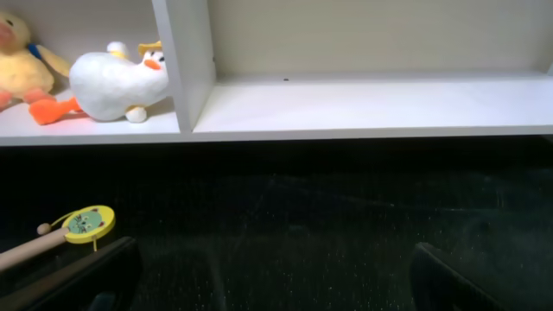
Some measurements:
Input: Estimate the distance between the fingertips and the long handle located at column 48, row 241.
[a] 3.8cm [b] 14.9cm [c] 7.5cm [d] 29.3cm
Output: d
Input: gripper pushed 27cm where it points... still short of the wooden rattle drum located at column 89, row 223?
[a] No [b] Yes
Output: a
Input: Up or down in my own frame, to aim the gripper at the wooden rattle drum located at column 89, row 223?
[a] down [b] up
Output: a
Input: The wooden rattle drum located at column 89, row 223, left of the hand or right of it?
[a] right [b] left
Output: b
